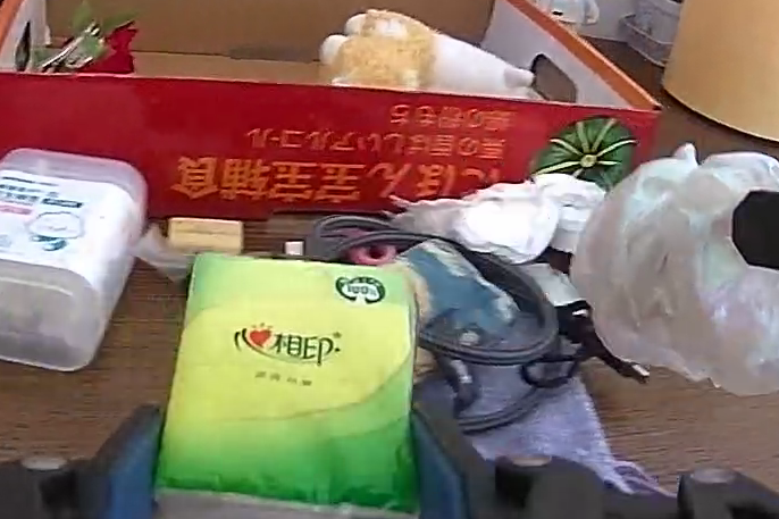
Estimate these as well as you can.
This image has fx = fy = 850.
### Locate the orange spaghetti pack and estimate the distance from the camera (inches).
can't see any orange spaghetti pack

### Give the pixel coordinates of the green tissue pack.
<296, 377>

